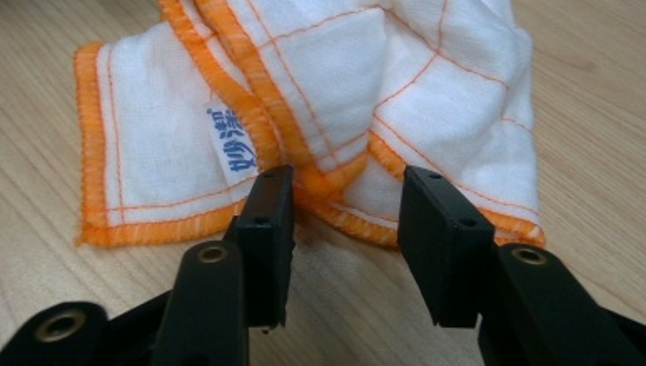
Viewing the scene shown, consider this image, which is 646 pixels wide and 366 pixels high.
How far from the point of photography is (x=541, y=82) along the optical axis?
16.5cm

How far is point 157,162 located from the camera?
0.119m

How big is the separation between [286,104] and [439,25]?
59 mm

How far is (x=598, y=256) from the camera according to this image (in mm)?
127

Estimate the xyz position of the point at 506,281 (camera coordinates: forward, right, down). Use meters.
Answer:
(0.064, 0.032, 0.017)

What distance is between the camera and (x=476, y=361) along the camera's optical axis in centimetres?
10.6

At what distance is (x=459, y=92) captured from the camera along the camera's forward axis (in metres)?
0.125

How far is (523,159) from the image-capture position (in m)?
0.128

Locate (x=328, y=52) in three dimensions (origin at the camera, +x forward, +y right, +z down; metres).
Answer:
(0.101, 0.001, -0.036)

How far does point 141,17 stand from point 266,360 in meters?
0.145

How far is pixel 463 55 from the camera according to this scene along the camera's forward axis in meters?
0.125

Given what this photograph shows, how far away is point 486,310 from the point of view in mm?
71

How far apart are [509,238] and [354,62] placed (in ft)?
0.231

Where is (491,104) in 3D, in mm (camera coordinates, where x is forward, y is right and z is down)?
(124, 57, -27)

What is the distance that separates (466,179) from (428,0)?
0.191 ft

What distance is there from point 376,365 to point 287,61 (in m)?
0.087

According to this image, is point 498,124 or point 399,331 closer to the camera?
point 399,331

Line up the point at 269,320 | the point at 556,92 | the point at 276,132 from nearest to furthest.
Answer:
the point at 269,320
the point at 276,132
the point at 556,92

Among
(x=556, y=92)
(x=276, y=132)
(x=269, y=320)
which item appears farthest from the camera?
(x=556, y=92)

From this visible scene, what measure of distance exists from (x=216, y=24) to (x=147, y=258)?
0.070 meters

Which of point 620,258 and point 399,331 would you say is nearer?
point 399,331

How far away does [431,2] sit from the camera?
0.382 ft

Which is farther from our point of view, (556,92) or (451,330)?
(556,92)
